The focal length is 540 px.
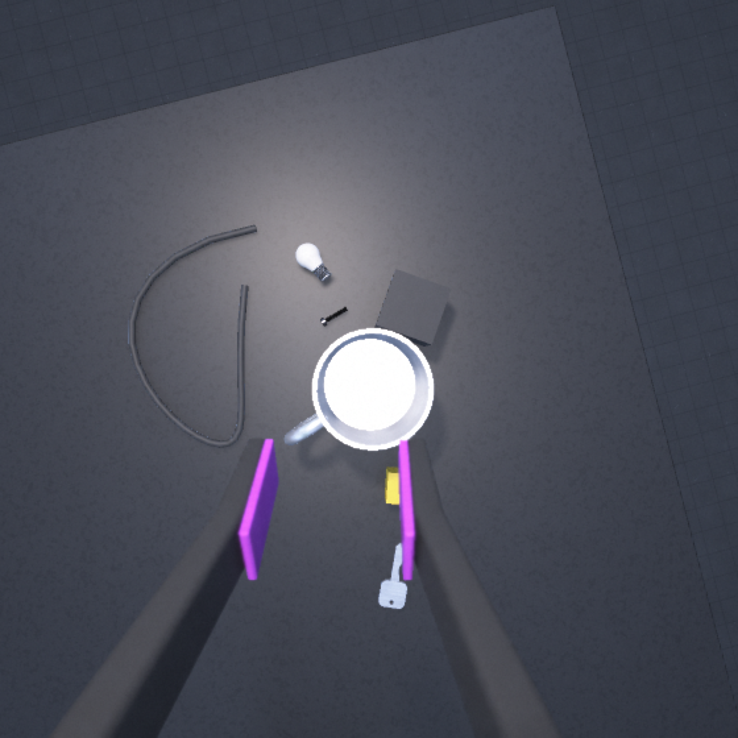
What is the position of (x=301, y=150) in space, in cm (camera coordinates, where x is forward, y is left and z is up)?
(46.9, 5.9, 19.1)

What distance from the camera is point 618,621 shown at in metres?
0.478

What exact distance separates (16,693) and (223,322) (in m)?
0.370

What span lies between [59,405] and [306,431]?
23.7 centimetres

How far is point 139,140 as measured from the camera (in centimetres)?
46.6

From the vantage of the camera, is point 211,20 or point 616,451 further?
point 211,20

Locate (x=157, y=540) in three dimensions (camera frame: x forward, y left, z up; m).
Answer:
(0.469, 0.185, -0.150)

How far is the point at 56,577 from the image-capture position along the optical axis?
467mm

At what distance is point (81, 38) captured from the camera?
1097 millimetres

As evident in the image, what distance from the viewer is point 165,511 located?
469 mm

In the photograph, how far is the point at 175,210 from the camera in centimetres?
46.7

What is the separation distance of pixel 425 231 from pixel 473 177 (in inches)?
2.54

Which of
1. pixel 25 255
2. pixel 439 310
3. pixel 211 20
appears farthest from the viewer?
pixel 211 20

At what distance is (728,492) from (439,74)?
1.093 m

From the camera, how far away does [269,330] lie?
47.0cm

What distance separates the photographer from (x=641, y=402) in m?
0.478

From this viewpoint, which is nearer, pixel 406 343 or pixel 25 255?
pixel 406 343
